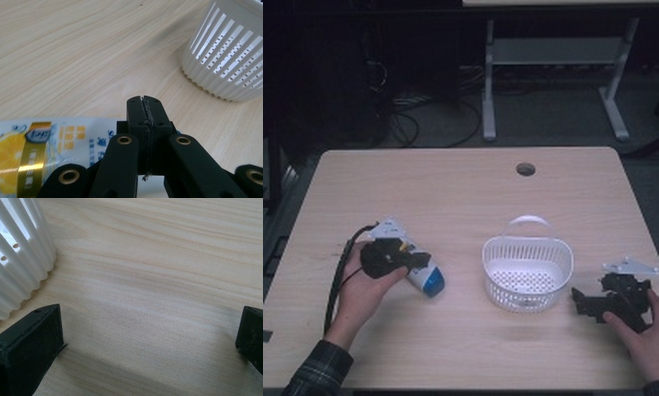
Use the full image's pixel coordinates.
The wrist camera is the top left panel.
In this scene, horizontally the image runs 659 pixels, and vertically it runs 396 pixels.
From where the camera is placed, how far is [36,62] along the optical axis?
0.19m

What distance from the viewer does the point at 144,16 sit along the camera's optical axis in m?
0.27

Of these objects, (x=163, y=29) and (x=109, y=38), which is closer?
(x=109, y=38)

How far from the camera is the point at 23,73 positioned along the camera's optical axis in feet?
0.58

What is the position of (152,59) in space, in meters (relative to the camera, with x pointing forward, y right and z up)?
(0.224, 0.026, 0.050)

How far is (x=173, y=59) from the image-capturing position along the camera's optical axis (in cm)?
23.2

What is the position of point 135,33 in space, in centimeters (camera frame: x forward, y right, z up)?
(24.4, 0.5, 8.9)

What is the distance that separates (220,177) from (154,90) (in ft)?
0.49

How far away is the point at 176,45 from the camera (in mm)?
247

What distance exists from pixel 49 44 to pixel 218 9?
179mm

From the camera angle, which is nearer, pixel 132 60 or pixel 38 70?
pixel 38 70

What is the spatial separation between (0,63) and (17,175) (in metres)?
0.13

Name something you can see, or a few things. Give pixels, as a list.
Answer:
- lemon-printed tube (14, 152)

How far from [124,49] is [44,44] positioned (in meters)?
0.09

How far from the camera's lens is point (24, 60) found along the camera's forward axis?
0.19 metres

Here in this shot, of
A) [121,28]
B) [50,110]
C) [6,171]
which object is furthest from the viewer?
[121,28]

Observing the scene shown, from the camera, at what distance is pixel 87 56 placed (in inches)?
8.09

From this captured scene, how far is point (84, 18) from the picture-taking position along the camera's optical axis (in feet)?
0.79
